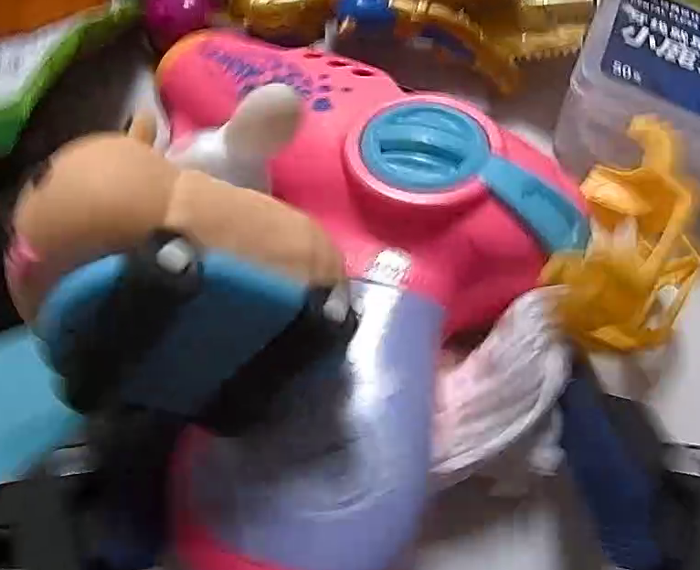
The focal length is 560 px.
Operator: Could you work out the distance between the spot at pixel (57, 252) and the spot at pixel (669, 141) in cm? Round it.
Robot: About 12 centimeters apart.
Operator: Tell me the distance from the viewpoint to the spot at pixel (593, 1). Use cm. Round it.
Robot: Somewhere near 16 centimeters.
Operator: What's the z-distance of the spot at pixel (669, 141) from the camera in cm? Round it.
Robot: It's about 11 centimeters away.
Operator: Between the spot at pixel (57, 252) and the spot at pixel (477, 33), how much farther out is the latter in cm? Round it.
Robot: I'd say 9 centimeters.
